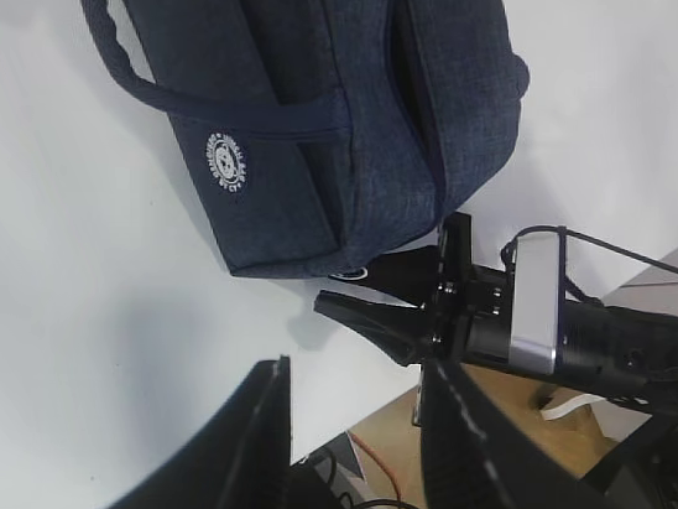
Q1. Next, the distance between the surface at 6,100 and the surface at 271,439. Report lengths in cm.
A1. roughly 31.7 cm

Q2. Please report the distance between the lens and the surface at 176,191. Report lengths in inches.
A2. roughly 14.9 in

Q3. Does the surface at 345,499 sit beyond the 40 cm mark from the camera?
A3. yes

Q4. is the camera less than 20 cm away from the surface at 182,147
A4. no

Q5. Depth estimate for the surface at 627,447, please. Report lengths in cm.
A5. roughly 60.7 cm

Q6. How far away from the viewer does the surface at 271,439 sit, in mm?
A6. roughly 95 mm

